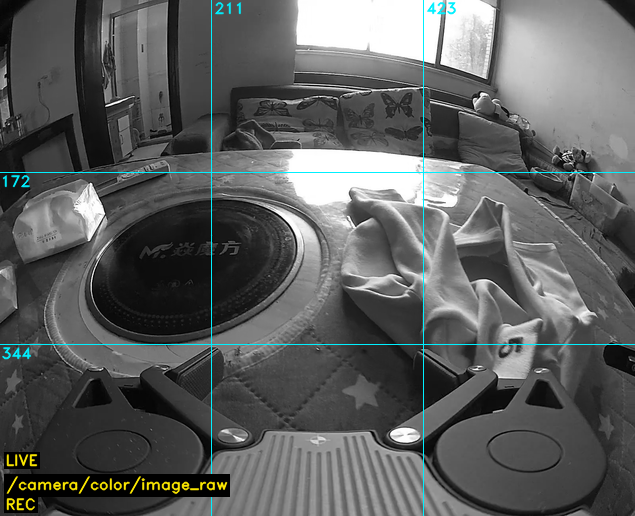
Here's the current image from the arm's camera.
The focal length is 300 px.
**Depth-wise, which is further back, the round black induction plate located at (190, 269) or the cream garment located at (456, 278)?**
Between the round black induction plate located at (190, 269) and the cream garment located at (456, 278), the object deeper in the scene is the round black induction plate.

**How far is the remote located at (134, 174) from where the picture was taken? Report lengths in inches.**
The remote located at (134, 174) sits 16.6 inches from the camera.

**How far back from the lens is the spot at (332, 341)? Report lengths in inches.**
The spot at (332, 341) is at a depth of 8.0 inches.

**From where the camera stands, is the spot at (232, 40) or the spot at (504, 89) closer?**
Looking at the spot at (232, 40) and the spot at (504, 89), the camera sits closer to the spot at (232, 40).

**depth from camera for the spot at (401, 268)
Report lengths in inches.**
The distance from the camera to the spot at (401, 268) is 9.8 inches.

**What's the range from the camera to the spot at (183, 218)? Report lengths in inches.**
The spot at (183, 218) sits 13.3 inches from the camera.

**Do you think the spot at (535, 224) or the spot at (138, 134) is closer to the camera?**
Looking at the spot at (535, 224) and the spot at (138, 134), the camera sits closer to the spot at (535, 224).

